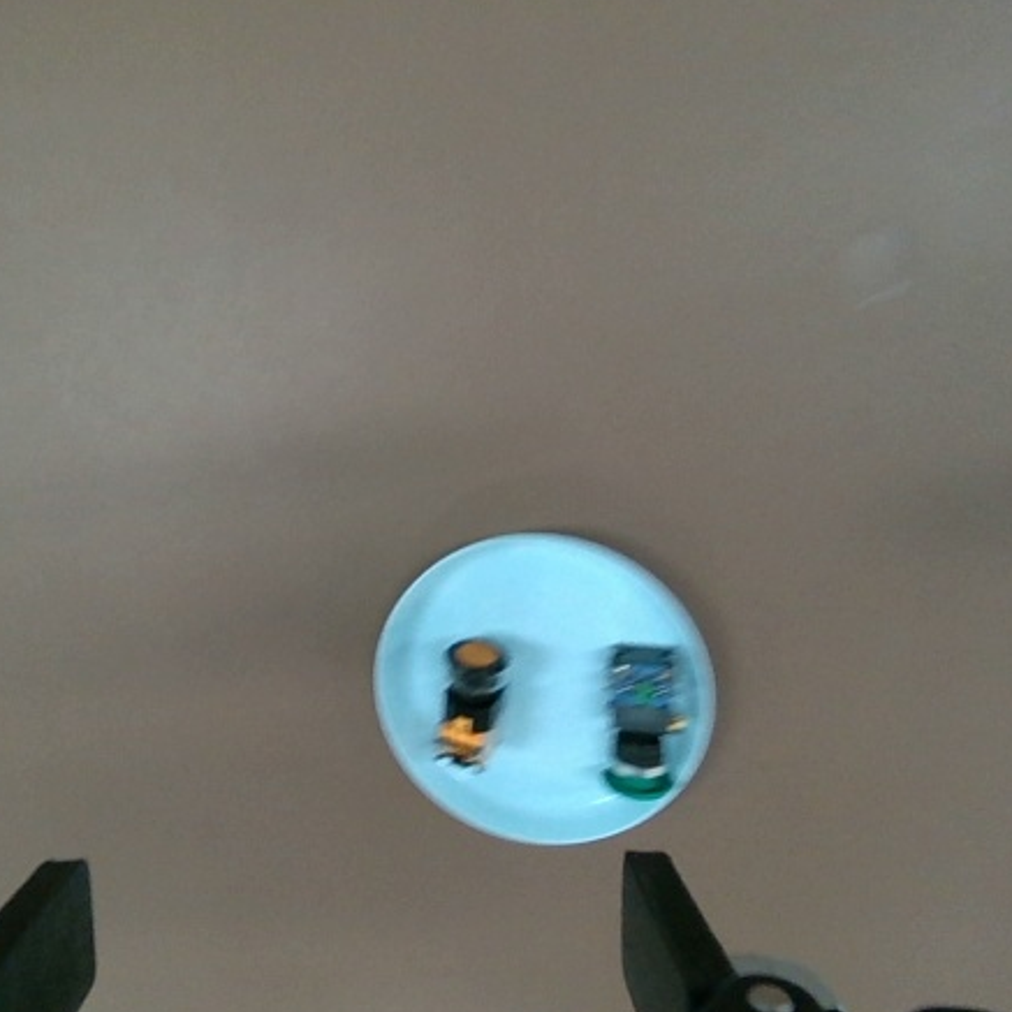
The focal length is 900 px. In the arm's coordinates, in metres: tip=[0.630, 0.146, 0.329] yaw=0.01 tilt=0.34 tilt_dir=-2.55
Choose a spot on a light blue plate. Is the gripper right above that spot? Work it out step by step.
Light blue plate: pixel (559, 598)
Spot straight below the gripper: (579, 483)
Gap right in the picture ≈ -0.009 m
Gap up in the picture ≈ -0.064 m
Picture right, in the arm's axes = (cos(yaw), sin(yaw)) = (cos(0.01), sin(0.01)) = (1.000, 0.010)
Picture up, in the arm's axes = (-sin(yaw), cos(yaw)) = (-0.010, 1.000)
Move = gap right · picture right + gap up · picture up = -0.009 · (1.000, 0.010) + (-0.064) · (-0.010, 1.000) = (-0.008, -0.064) m
New position = tip + move = (0.630, 0.146) + (-0.008, -0.064) = (0.622, 0.082) m
Length of the move = √((-0.008)² + (-0.064)²) = 0.064 m
Lined up (within 0.02 m)? 0.064 ≥ 0.02, so no
